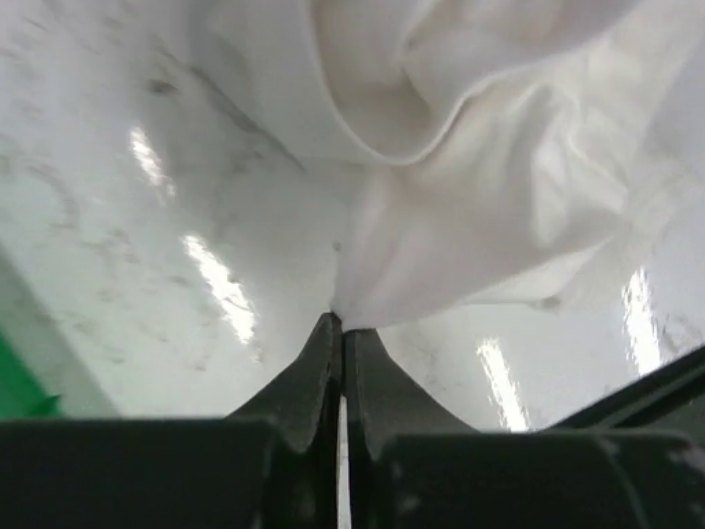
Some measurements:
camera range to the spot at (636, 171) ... 30 centimeters
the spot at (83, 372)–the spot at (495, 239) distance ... 21 centimeters
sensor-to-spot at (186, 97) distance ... 23 centimeters
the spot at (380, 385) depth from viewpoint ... 9 centimeters
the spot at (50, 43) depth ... 21 centimeters
